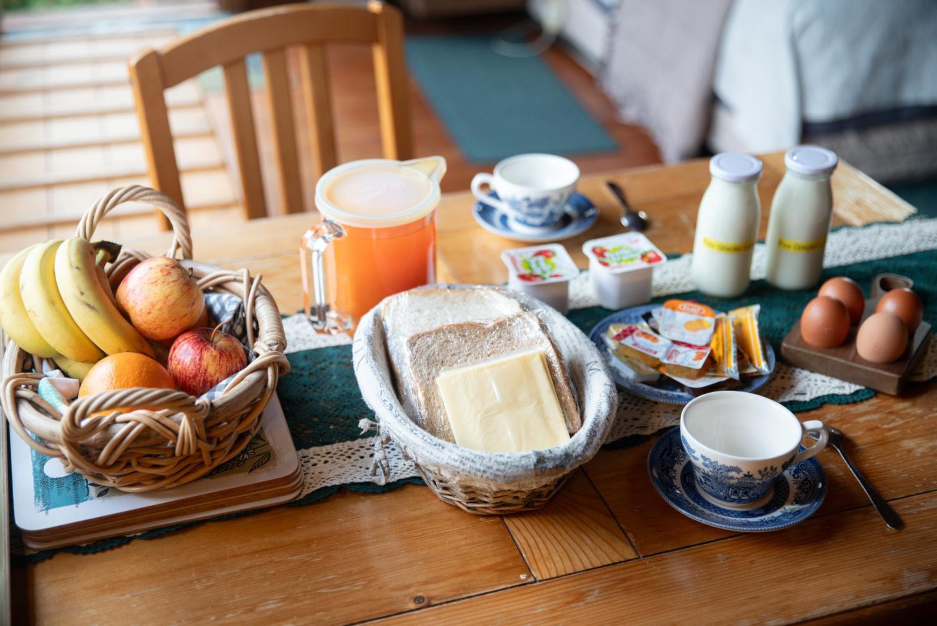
<question>For a two-finger grasp, how wide is the white teacup at (742, 445)? In inches, please. Number only.</question>
<answer>4.3</answer>
<question>With the gripper opened to 2 inches, will the plastic-wrapped bread slice at (474, 350) fit between the fingers?</question>
<answer>no</answer>
<question>Width of the wooden egg holder at (848, 354) please. In inches, please. Number only.</question>
<answer>5.0</answer>
<question>What is the true length of the blue patterned plate at (663, 383), not its size in pixels? In inches, please. Number only.</question>
<answer>6.2</answer>
<question>Please compute the straight-line distance between the plastic-wrapped bread slice at (474, 350) and the white teacup at (742, 445). In inches, please. Number only.</question>
<answer>8.9</answer>
